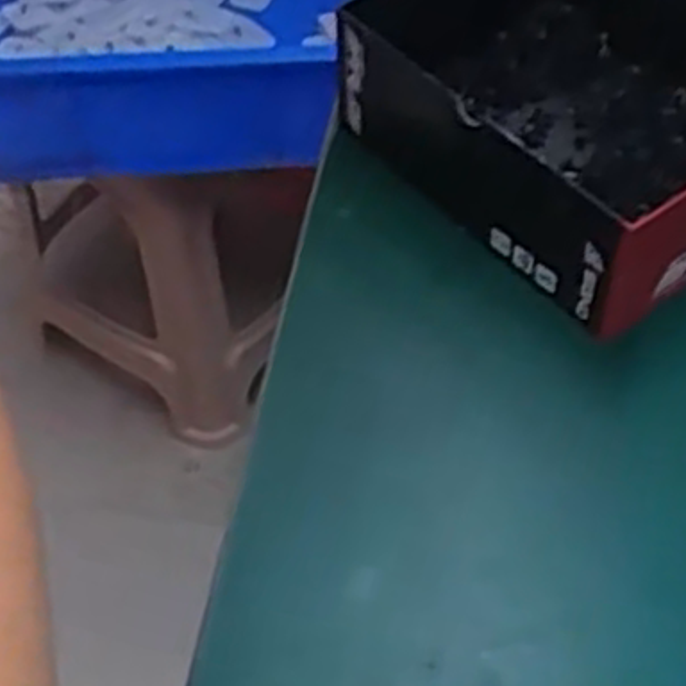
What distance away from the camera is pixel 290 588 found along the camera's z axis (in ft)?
1.842

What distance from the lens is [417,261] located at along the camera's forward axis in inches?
27.67

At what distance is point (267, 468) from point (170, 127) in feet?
1.999

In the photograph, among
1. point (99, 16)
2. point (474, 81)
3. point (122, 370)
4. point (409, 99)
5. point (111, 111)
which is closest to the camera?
point (409, 99)

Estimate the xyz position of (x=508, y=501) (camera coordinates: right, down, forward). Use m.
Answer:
(0.083, 0.080, 0.592)

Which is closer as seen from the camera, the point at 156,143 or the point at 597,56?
the point at 597,56

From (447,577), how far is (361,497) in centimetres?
6.2

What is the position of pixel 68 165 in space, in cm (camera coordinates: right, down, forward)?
(-26.6, -17.2, 116.1)

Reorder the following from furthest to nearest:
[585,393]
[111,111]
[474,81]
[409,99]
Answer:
[111,111] > [474,81] > [409,99] > [585,393]

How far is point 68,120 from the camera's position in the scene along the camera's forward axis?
1134mm

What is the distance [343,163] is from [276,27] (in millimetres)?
712

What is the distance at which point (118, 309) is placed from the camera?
1.480 m

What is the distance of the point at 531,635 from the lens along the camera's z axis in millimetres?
546

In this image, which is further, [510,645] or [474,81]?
[474,81]

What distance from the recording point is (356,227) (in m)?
0.712

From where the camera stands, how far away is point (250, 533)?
57.8 cm

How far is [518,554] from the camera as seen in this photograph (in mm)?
573

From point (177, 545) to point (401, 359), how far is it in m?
0.919

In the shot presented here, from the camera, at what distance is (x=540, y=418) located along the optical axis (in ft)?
2.053

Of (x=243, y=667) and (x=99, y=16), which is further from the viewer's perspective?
(x=99, y=16)

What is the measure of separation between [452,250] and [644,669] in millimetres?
279

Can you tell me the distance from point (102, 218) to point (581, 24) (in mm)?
736

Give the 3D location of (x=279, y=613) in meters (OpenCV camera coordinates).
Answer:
(-0.030, 0.128, 0.553)
